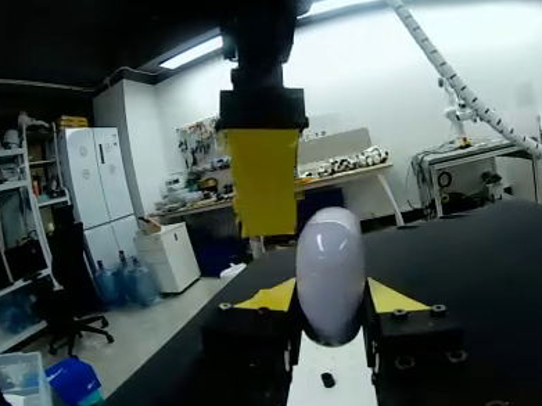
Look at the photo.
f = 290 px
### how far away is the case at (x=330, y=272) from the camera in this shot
9.0 cm

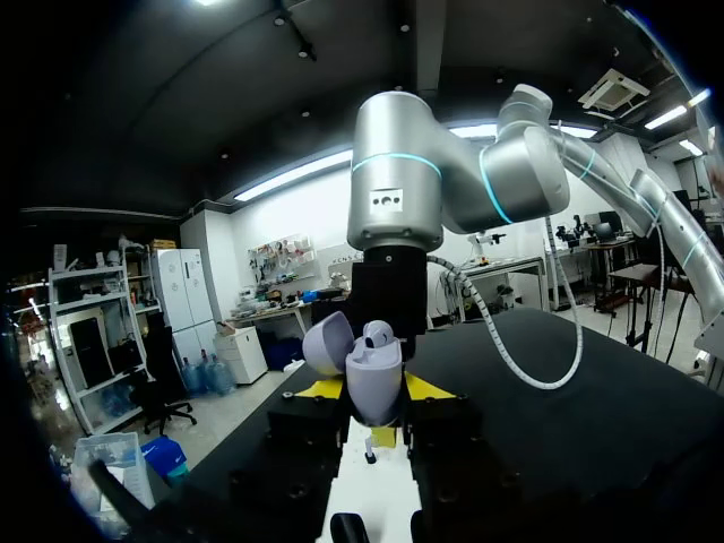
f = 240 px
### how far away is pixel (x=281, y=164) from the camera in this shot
282.8 cm

